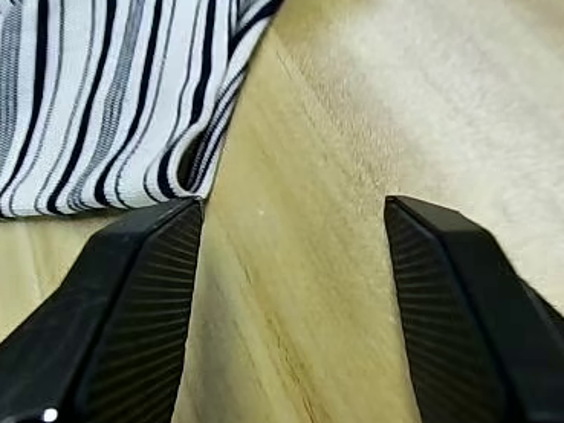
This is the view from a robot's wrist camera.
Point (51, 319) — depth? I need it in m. Estimated at 0.061 m.
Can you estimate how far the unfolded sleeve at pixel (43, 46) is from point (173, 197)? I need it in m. Approximately 0.062 m.
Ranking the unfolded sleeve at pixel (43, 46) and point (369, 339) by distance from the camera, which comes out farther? The unfolded sleeve at pixel (43, 46) is the more distant one.
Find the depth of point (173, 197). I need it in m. About 0.109 m.
